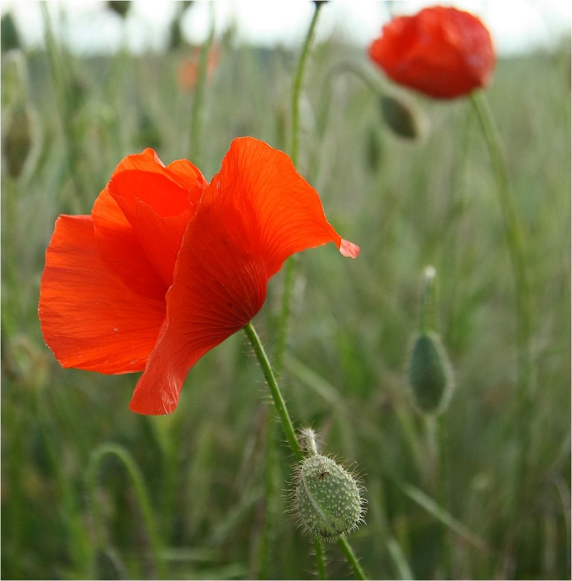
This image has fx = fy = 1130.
1. Find the true width of the green seed pod at [326, 497].
Around 1.5 cm
2. If you measured the red poppy petal at [232, 261] with a tape, what would you get along its longest side?
Around 6.4 cm
3. What distance separates the red poppy petal at [232, 261] from the camera?
Around 25.0 cm
